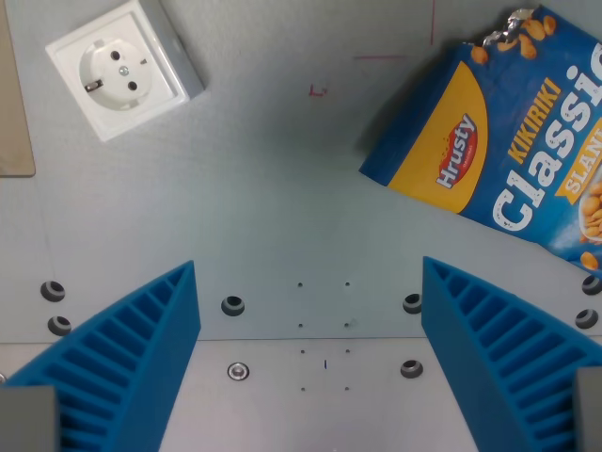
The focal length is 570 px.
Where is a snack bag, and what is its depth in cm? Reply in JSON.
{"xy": [499, 141], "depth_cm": 35.9}
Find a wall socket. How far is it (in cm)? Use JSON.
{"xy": [124, 68], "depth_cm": 33.6}
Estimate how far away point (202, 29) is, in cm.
36.1
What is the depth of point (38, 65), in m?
0.37
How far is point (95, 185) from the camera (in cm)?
40.1
